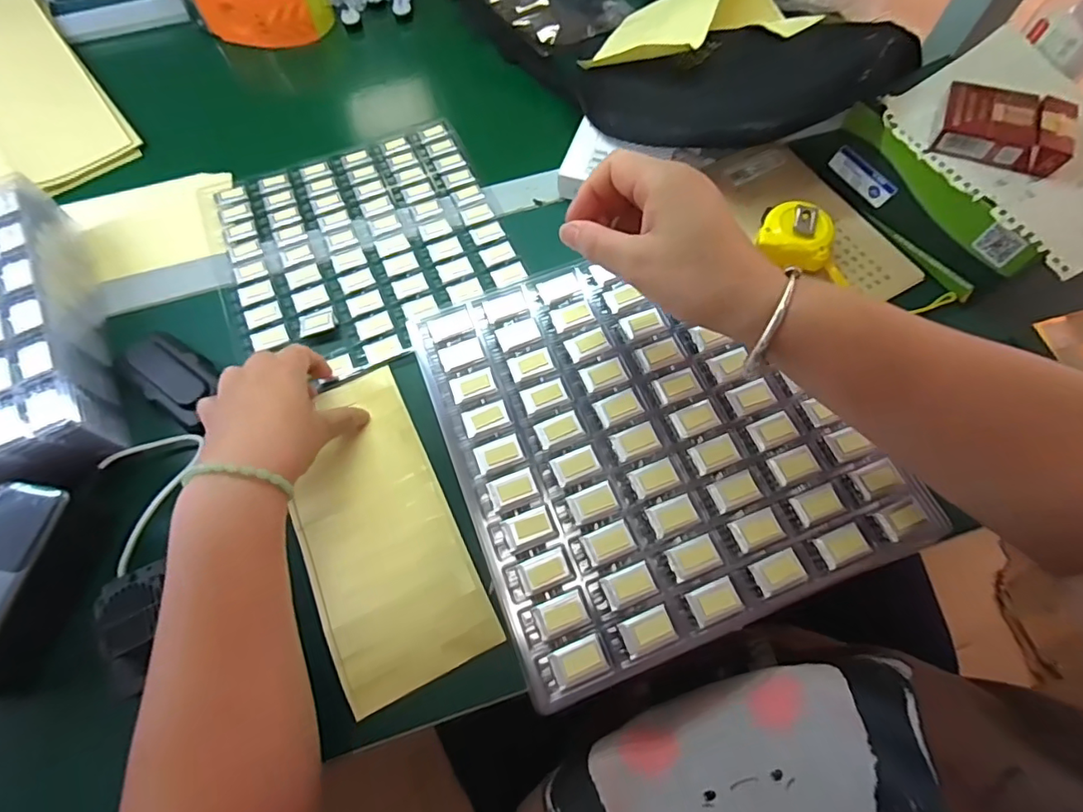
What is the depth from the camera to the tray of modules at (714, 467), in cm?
35.1
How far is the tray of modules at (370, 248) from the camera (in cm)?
49.5
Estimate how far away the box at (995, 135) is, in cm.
41.5
